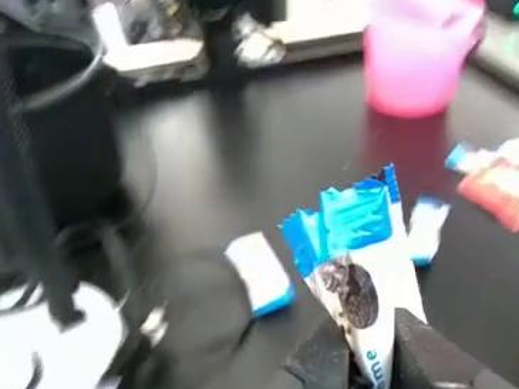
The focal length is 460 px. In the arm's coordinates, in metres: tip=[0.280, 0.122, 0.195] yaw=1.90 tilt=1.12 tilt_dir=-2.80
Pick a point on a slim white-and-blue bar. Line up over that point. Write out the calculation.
Slim white-and-blue bar: at (356, 248)
Going straight down, the gripper lands at: (373, 329)
Gap right in the picture: about -0.003 m
Gap up in the picture: about 0.002 m
Picture right, in the arm's axes = (cos(yaw), sin(yaw)) = (cos(1.90), sin(1.90)) = (-0.323, 0.946)
Picture up, in the arm's axes = (-sin(yaw), cos(yaw)) = (-0.946, -0.323)
Move = gap right * picture right + gap up * picture up = -0.003 * (-0.323, 0.946) + 0.002 * (-0.946, -0.323) = (-0.001, -0.003) m
New position = tip + move = (0.280, 0.122) + (-0.001, -0.003) = (0.279, 0.119) m
Distance to move = sqrt((-0.001)^2 + (-0.003)^2) = 0.003 m
Lined up to begin with (within 0.02 m)? 0.003 < 0.02, so yes
